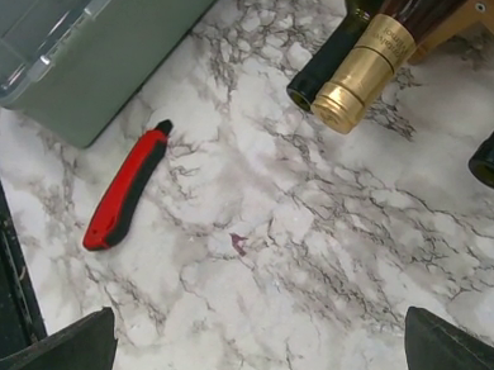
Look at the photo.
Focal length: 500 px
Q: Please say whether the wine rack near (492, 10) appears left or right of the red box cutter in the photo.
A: right
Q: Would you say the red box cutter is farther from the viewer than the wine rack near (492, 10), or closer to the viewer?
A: farther
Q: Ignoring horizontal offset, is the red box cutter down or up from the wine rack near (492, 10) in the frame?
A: down
